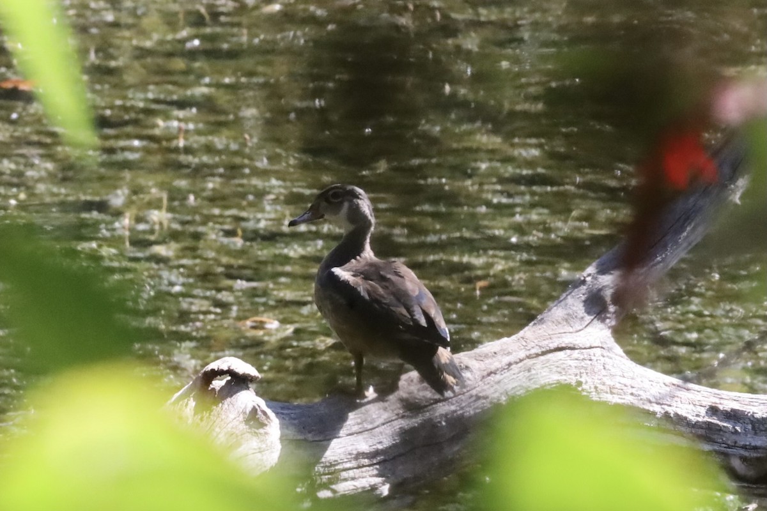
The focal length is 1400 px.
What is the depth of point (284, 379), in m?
2.477
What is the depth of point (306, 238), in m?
2.846
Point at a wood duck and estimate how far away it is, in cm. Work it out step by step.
Pixel: (376, 296)
Endpoints: (315, 198), (441, 395)
Size in the image = √((441 − 315)² + (395 − 198)²) = 234 px
Real size ≈ 32.0 cm
Depth = focal length × real size / size in the image = 1400 × 32.0 / 234 = 191.5 cm
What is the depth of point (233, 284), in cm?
271.6
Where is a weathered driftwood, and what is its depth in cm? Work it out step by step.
Pixel: (494, 377)
Endpoints: (218, 437), (760, 395)
Size in the image = √((760 − 218)² + (437 − 395)²) = 544 px
Real size ≈ 74.9 cm
Depth = focal length × real size / size in the image = 1400 × 74.9 / 544 = 192.8 cm
